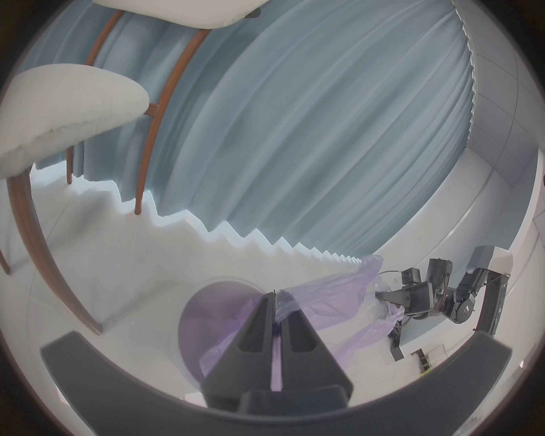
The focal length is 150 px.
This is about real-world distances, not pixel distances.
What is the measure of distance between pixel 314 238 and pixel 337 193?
401 millimetres

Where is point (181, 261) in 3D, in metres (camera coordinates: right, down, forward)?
(-0.322, 0.151, 0.461)

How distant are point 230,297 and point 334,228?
2.994 feet

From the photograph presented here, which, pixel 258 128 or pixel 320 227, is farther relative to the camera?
pixel 320 227

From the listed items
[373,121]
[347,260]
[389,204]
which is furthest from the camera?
[347,260]

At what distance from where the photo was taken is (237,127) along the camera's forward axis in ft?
1.36

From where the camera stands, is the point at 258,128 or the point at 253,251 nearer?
the point at 258,128

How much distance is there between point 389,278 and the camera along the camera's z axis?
1.66m

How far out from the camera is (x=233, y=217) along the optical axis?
2.204 feet

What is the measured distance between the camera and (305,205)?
698 mm

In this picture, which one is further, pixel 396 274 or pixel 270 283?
pixel 396 274

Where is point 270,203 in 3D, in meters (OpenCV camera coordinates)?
(-0.006, -0.064, 0.610)

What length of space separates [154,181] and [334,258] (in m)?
1.46

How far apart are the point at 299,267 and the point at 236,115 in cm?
85.0

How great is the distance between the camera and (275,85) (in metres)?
0.35

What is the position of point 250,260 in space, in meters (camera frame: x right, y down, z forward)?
(-0.105, 0.206, 0.702)

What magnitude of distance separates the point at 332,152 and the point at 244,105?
413mm

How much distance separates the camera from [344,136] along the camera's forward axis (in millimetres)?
555

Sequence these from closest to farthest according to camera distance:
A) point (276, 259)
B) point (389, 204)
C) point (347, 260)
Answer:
point (276, 259)
point (389, 204)
point (347, 260)

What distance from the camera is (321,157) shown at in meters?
0.60

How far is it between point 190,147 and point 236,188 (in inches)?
7.80

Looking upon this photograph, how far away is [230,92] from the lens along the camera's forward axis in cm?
31.2

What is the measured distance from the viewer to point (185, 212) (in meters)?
0.58
